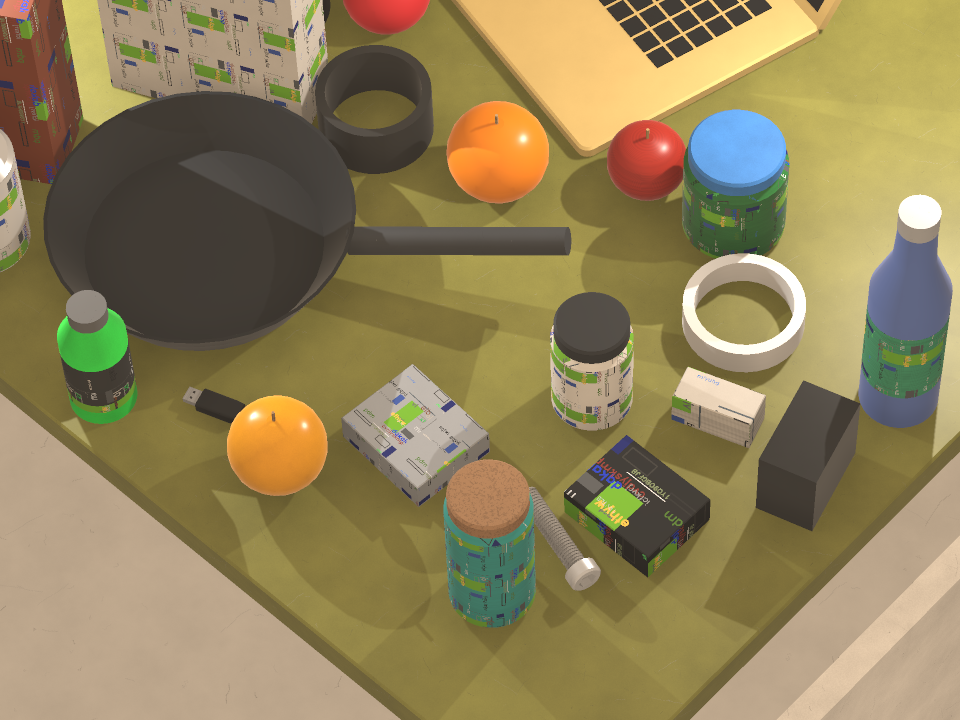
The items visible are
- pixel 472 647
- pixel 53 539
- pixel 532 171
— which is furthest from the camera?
pixel 53 539

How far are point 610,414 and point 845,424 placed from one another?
180 millimetres

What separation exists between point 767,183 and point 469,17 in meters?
0.336

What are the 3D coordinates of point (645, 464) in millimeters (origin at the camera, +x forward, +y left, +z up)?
(2788, -121, -77)

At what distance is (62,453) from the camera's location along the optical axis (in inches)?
143.95

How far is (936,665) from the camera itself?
2453mm

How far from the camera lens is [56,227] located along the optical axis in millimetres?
2917

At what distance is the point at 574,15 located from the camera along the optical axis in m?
3.050

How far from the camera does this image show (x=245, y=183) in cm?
297.4

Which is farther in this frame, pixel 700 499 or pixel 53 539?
pixel 53 539

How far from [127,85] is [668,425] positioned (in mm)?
533

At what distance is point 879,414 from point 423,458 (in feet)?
1.122

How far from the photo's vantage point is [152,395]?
9.413 feet

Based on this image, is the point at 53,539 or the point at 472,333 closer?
the point at 472,333

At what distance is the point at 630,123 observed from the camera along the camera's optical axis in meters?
2.988

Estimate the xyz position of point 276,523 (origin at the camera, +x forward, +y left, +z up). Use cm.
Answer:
(280.3, 15.0, -12.1)

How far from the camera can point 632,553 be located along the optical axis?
275.9 cm

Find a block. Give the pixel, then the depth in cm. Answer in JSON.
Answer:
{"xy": [807, 455], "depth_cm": 274.5}

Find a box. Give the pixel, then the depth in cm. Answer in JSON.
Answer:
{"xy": [415, 434], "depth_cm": 281.1}
